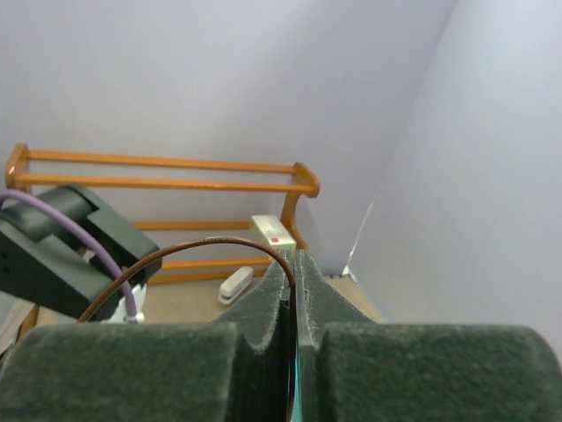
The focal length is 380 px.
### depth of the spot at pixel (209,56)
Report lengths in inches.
Roughly 25.9in

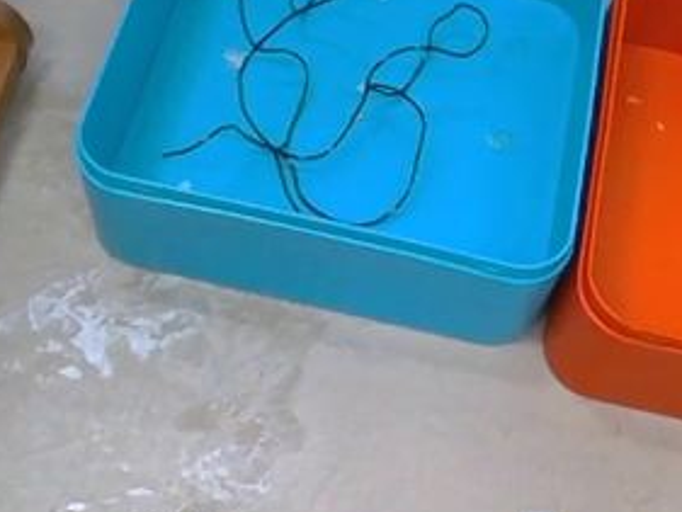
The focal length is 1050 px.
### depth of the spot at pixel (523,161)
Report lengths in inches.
Roughly 18.0in

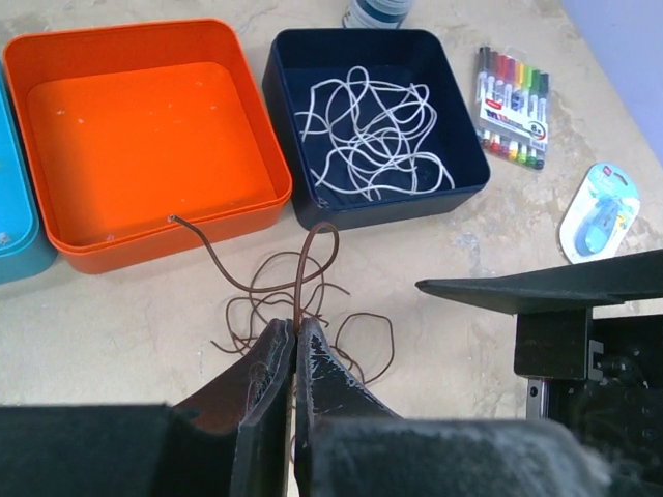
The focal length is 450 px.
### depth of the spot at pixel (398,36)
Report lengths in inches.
Roughly 18.2in

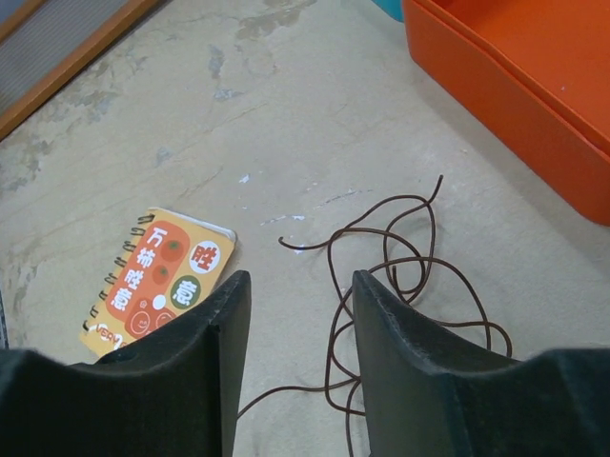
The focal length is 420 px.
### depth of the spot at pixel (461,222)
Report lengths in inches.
Roughly 8.9in

